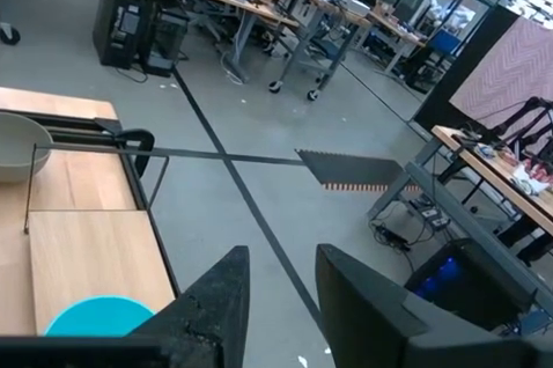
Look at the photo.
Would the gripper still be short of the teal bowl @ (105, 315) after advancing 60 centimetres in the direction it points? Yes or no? No
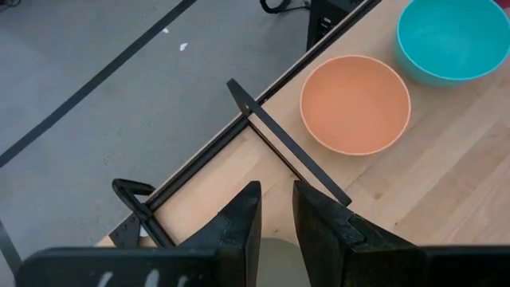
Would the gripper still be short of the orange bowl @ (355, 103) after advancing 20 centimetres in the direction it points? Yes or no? Yes
